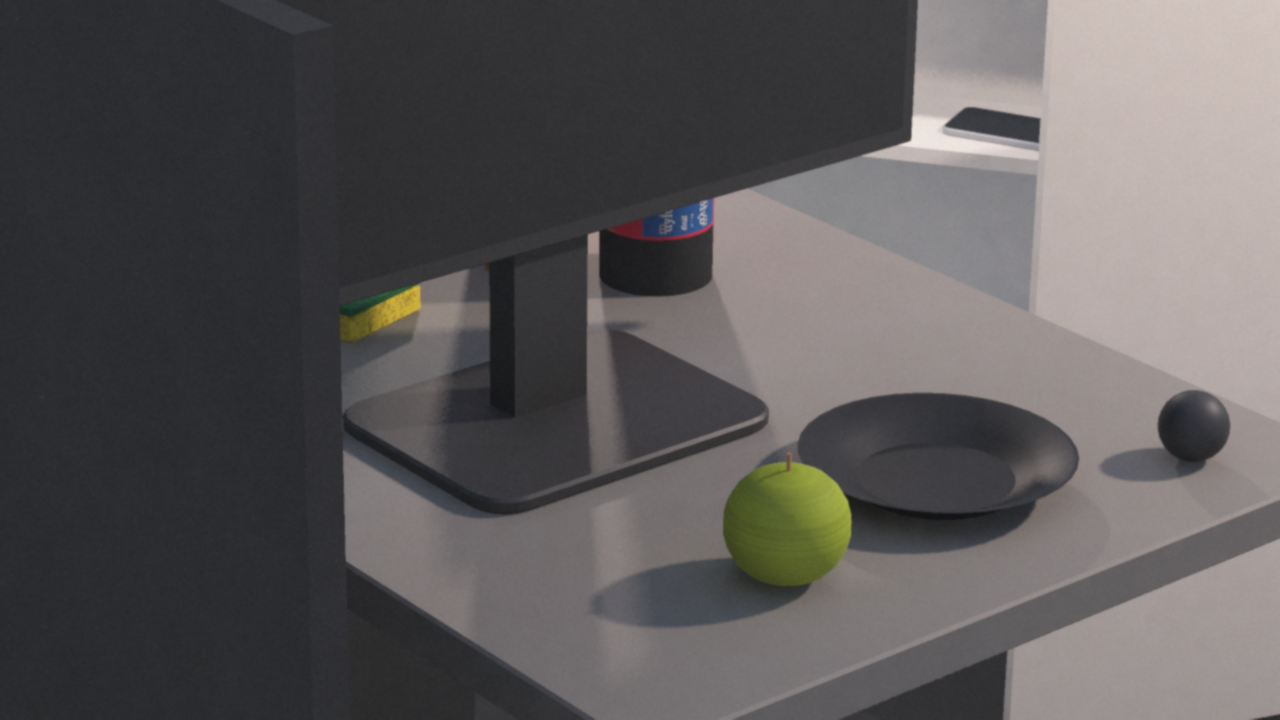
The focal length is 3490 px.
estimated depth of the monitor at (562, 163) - 204 cm.
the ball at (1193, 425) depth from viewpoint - 205 cm.
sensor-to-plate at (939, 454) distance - 207 cm.
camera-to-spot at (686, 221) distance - 228 cm.
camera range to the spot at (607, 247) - 230 cm.
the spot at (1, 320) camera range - 174 cm.
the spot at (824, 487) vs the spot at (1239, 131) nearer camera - The spot at (824, 487).
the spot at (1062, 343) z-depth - 223 cm.
